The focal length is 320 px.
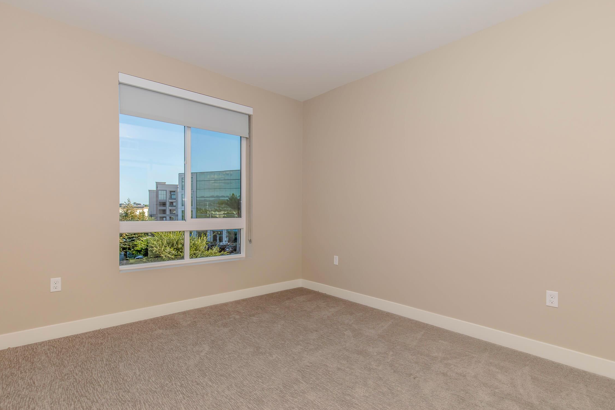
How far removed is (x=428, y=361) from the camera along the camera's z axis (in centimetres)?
225

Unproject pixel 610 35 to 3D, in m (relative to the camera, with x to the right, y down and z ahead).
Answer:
(2.00, -1.11, 2.12)

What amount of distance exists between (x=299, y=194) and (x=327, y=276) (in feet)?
3.91

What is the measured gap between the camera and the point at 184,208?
3435 millimetres

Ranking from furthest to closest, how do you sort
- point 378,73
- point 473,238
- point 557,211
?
point 378,73
point 473,238
point 557,211

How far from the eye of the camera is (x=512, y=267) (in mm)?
2525

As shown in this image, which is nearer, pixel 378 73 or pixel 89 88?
pixel 89 88

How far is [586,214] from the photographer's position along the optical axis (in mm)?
2200

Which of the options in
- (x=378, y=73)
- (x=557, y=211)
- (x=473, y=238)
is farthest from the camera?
(x=378, y=73)

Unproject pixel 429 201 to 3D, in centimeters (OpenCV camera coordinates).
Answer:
(117, -3, 306)

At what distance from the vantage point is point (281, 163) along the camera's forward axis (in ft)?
14.0

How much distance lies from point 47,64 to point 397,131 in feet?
10.4

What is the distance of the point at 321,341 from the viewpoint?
258cm

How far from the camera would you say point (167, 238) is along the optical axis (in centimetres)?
335

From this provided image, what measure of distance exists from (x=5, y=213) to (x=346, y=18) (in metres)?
3.06

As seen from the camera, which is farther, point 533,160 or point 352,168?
point 352,168

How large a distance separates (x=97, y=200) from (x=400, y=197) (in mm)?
2877

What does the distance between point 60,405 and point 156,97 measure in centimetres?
262

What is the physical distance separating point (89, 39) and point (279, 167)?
7.55ft

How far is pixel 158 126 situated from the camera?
330 centimetres

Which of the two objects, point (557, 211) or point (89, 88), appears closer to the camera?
point (557, 211)

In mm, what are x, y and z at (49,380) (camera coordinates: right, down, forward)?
(-1593, 1086, 1945)

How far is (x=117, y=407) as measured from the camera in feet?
5.55
